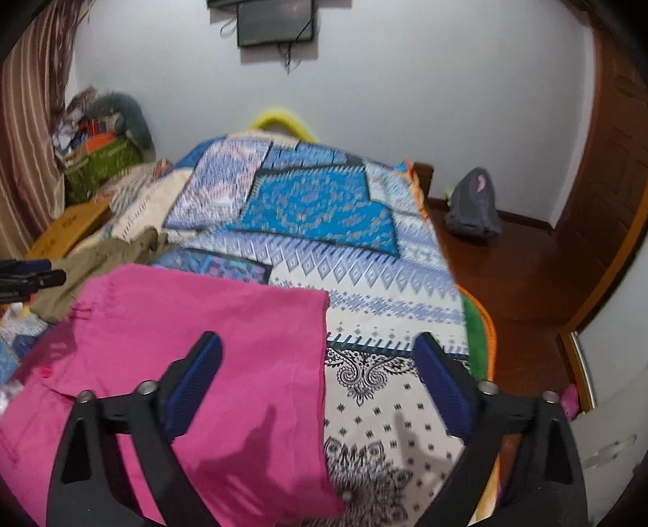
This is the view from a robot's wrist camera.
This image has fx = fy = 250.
### camera to pixel (148, 171) distance pls
[a] 44.0 cm
[b] 85.3 cm
[c] 165.1 cm
[b]

### In this picture, how far from the camera is pixel (280, 339)?
[a] 53.5 cm
[b] 112.0 cm
[c] 12.2 cm
[d] 25.5 cm
[d]

### What depth would a depth sensor at the camera report for pixel (342, 361)?
[a] 14.5 cm
[b] 25.2 cm
[b]

